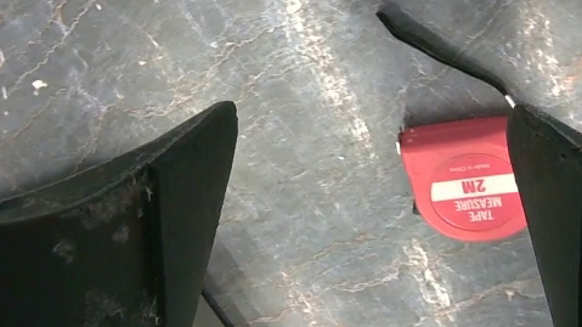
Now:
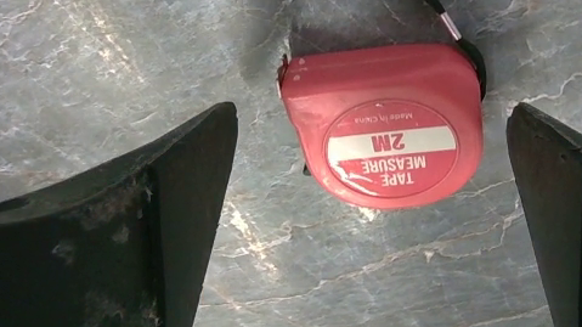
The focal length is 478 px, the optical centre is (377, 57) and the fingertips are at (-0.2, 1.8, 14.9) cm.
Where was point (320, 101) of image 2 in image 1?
[425, 156]
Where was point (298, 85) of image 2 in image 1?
[411, 145]
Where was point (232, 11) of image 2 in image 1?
[366, 98]
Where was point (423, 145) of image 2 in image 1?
[498, 188]
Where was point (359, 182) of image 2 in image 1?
[452, 219]
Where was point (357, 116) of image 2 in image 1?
[451, 166]
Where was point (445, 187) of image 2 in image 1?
[516, 223]
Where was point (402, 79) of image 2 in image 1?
[482, 139]
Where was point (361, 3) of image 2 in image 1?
[451, 90]
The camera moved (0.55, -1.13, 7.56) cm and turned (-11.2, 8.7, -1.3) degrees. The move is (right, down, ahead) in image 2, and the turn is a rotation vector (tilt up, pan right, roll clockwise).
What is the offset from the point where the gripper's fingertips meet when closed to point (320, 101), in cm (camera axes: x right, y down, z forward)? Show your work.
Match in image 1: (425, 156)
Lens distortion: small
With the camera's turn undone = (425, 156) rotated by (11.2, -8.7, 1.3) degrees = (351, 61)
Shift in y = 61 - 101 = -40 px
Pixels from centre = 61 - 57 = 4 px
Depth = (focal length × move down - pixels from centre × move ahead) / shift = (478 × (-1.13) - 4 × 7.56) / (-40) = (-540.14 - 30.24) / (-40) = -570.38 / (-40) = 14.3 cm
Right of the camera = (x - centre x) × depth / focal length = (320 - 377) × 14.3 / 478 = -1.7 cm
Down from the camera = (y - centre y) × depth / focal length = (101 - 57) × 14.3 / 478 = 1.3 cm
From the fingertips = (right, down, depth) - fingertips = (-1.7, 1.3, 14.3) - (-0.2, 1.8, 14.9) = (-1.5, -0.5, -0.6) cm
Between the fingers? yes
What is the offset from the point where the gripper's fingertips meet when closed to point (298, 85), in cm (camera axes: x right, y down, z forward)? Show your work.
Match in image 1: (411, 145)
Lens distortion: small
With the camera's turn undone = (411, 145) rotated by (11.2, -8.7, 1.3) degrees = (337, 50)
Shift in x = 337 - 298 = 39 px
Pixels from centre = 337 - 377 = -40 px
Depth = (focal length × move right - pixels from centre × move ahead) / shift = (478 × 0.55 - (-40) × 7.56) / 39 = (262.9 - (-302.4)) / 39 = 565.3 / 39 = 14.5 cm
Right of the camera = (x - centre x) × depth / focal length = (298 - 377) × 14.5 / 478 = -2.4 cm
Down from the camera = (y - centre y) × depth / focal length = (85 - 57) × 14.5 / 478 = 0.8 cm
From the fingertips = (right, down, depth) - fingertips = (-2.4, 0.8, 14.5) - (-0.2, 1.8, 14.9) = (-2.2, -1.0, -0.4) cm
Between the fingers? maybe
